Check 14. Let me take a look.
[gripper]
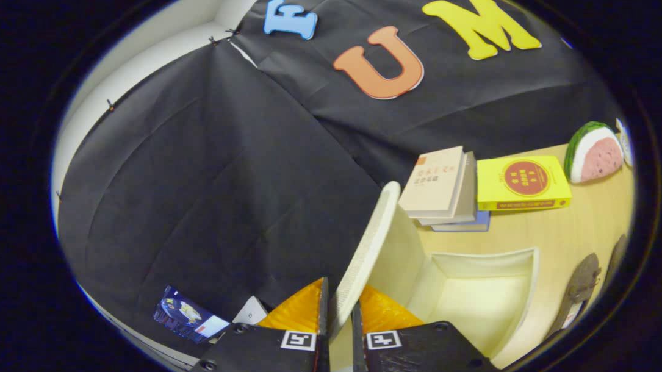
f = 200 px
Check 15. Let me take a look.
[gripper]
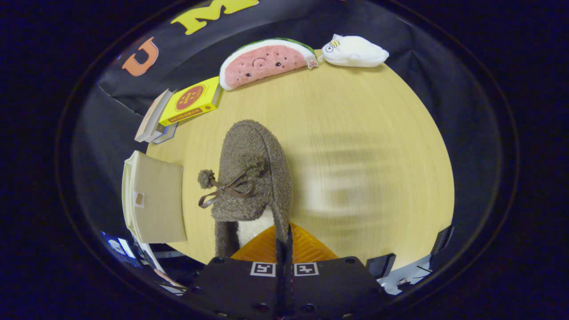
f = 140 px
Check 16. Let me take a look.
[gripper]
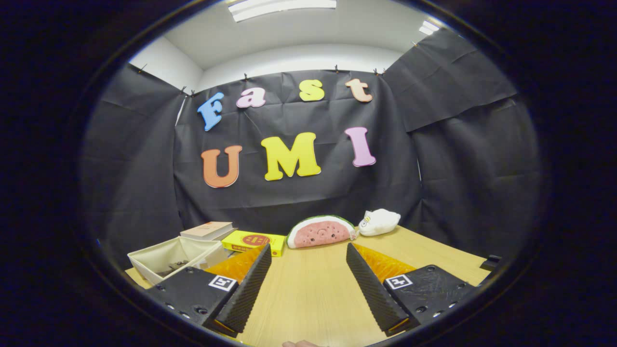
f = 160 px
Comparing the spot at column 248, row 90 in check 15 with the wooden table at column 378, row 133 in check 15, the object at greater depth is the spot at column 248, row 90 in check 15.
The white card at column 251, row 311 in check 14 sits 71.4 cm from the camera.
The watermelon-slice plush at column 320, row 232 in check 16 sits 60.4 cm from the camera.
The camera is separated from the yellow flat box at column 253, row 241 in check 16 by 58.0 cm.
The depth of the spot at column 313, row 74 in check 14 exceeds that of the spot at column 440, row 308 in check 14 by 52.7 cm.
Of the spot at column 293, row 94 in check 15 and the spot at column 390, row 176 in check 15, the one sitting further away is the spot at column 293, row 94 in check 15.
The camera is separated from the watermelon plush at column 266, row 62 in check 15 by 29.3 cm.
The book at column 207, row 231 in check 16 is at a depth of 55.9 cm.
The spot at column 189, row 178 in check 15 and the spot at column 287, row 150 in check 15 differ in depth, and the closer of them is the spot at column 287, row 150 in check 15.
